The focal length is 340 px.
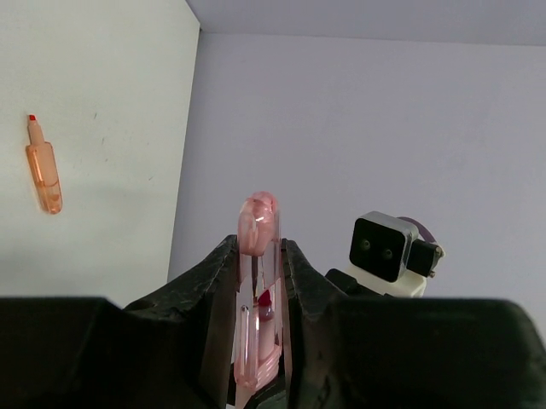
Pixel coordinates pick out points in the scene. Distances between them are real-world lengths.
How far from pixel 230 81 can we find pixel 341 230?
1.399ft

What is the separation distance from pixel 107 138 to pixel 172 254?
36.7cm

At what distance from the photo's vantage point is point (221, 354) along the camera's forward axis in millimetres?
110

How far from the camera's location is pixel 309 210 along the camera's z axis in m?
0.739

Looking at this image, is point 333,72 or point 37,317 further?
point 333,72

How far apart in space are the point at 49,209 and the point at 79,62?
186 millimetres

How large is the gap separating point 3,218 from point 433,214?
70.8cm

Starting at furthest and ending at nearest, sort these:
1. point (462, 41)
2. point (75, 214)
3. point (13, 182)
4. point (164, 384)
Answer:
point (462, 41)
point (75, 214)
point (13, 182)
point (164, 384)

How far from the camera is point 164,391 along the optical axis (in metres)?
0.061

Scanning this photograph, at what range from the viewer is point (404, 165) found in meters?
0.709

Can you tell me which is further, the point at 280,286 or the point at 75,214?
the point at 75,214

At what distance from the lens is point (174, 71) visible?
656 mm

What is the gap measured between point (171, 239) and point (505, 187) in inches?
27.90

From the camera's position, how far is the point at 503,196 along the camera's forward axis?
0.675 metres

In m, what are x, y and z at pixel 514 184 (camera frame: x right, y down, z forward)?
(0.490, -0.047, 0.671)

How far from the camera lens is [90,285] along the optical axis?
19.01 inches

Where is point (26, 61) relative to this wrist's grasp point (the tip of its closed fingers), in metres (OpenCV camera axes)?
(-0.249, -0.167, 0.193)

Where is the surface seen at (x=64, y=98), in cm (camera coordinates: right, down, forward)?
(-24.9, -13.0, 39.6)

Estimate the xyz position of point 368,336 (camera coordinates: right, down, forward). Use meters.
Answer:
(0.009, 0.013, 0.033)

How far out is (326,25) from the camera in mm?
704

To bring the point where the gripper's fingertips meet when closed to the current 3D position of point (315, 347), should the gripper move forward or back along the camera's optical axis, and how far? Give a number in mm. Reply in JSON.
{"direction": "back", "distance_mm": 99}

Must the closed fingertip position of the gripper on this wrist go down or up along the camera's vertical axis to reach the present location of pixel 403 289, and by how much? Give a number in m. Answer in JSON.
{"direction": "down", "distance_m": 0.041}

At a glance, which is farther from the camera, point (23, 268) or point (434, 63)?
point (434, 63)

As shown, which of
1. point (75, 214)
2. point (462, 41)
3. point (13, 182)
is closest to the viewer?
point (13, 182)

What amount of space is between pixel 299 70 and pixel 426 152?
33.4 cm

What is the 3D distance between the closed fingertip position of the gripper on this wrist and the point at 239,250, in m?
0.017

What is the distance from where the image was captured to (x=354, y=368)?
35 mm
